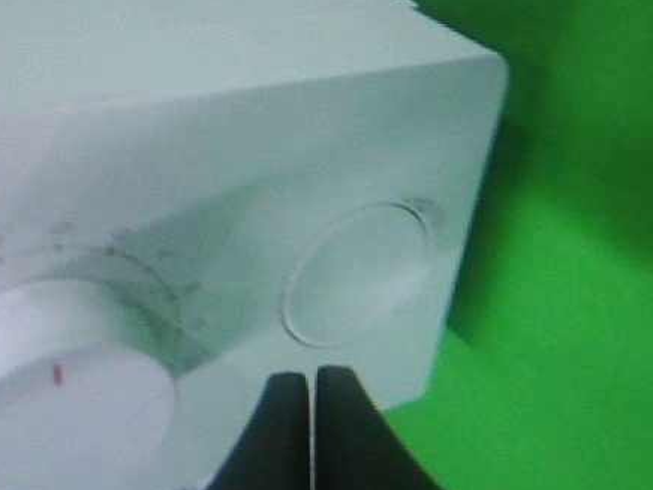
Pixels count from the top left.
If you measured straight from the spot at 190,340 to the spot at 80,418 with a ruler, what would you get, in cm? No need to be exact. 3 centimeters
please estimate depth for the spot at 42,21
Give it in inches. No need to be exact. 5 inches
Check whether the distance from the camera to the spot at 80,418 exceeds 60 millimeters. yes
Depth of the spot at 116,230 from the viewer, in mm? 112 millimeters
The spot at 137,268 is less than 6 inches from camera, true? yes
